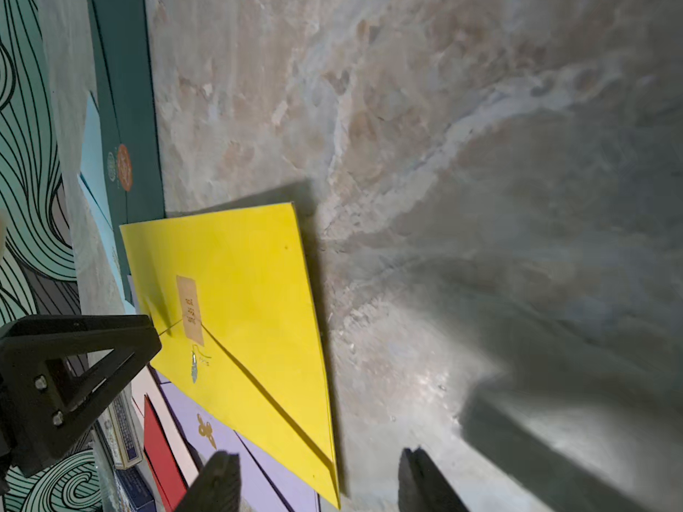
To grab the yellow envelope at pixel 219,267, do I steer left or right? Answer in a sentence.
Measured against the claw, the yellow envelope at pixel 219,267 lies left.
Quick check: fingertips to the yellow envelope at pixel 219,267, along the approach axis, how far? No need to be exact. Answer in a sentence.
The forward distance from the fingertips along the tool axis to the yellow envelope at pixel 219,267 is 10 cm.
